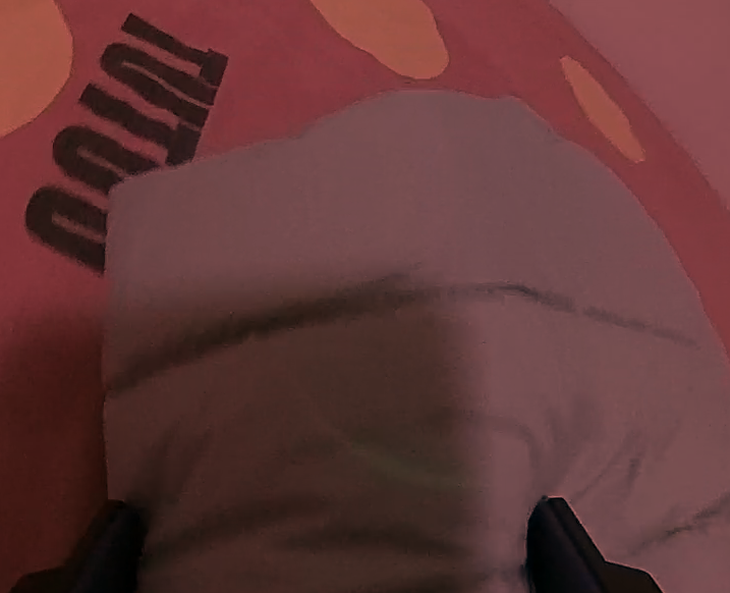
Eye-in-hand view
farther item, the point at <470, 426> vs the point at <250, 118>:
point at <250, 118>
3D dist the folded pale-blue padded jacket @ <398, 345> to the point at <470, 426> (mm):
19
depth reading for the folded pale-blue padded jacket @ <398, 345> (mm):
108
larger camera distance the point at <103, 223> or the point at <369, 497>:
point at <103, 223>
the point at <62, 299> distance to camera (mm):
128
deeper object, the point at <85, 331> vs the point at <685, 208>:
point at <685, 208>
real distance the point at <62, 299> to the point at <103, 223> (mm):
25
